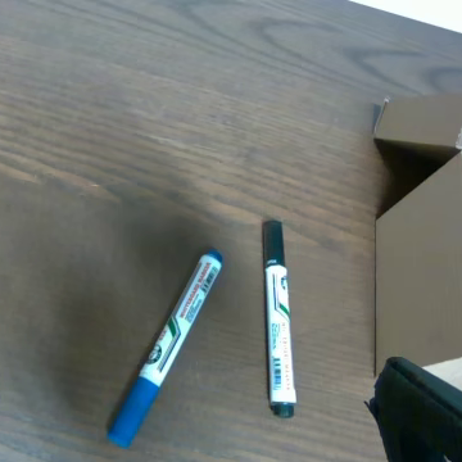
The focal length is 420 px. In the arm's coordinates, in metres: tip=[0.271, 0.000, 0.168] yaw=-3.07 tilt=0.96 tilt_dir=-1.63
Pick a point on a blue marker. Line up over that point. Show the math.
Blue marker: pixel (143, 395)
Spot straight below the gripper: (122, 425)
Error right in the image: about 0.010 m
Error up in the image: about 0.016 m
Image right, in the arm's axes = (cos(yaw), sin(yaw)) = (cos(-3.07), sin(-3.07)) = (-0.997, -0.072)
Image up, in the arm's axes = (-sin(yaw), cos(yaw)) = (0.072, -0.997)
Move = error right * image right + error up * image up = 0.010 * (-0.997, -0.072) + 0.016 * (0.072, -0.997) = (-0.009, -0.017) m
Goal = tip + move = (0.271, 0.000) + (-0.009, -0.017) = (0.262, -0.017) m
Length of the move = sqrt((-0.009)^2 + (-0.017)^2) = 0.019 m
Already lined up (within 0.02 m)? 0.019 < 0.02, so yes
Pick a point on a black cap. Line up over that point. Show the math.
Black cap: pixel (273, 235)
Spot straight below the gripper: (122, 425)
Error right in the image: about 0.104 m
Error up in the image: about 0.135 m
Image right, in the arm's axes = (cos(yaw), sin(yaw)) = (cos(-3.07), sin(-3.07)) = (-0.997, -0.072)
Image up, in the arm's axes = (-sin(yaw), cos(yaw)) = (0.072, -0.997)
Move = error right * image right + error up * image up = 0.104 * (-0.997, -0.072) + 0.135 * (0.072, -0.997) = (-0.094, -0.142) m
Goal = tip + move = (0.271, 0.000) + (-0.094, -0.142) = (0.177, -0.142) m
Length of the move = sqrt((-0.094)^2 + (-0.142)^2) = 0.170 m
Already lined up (within 0.02 m)? 0.170 >= 0.02, so no
